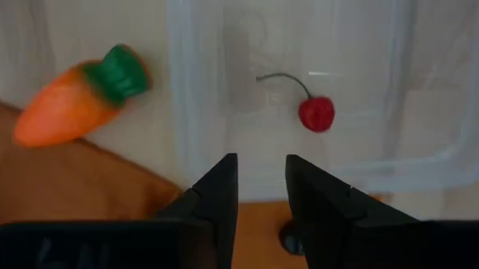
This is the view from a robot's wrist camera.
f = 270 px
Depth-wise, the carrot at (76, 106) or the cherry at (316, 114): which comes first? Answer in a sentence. Of the two, the carrot at (76, 106) and the cherry at (316, 114), the one nearest the camera is the carrot.
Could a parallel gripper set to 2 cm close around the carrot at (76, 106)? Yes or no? no
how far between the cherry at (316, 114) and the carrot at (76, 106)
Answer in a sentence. The direct distance between the cherry at (316, 114) and the carrot at (76, 106) works out to 14.4 cm.
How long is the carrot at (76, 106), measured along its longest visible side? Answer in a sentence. Taking its longest dimension, the carrot at (76, 106) measures about 8.6 cm.
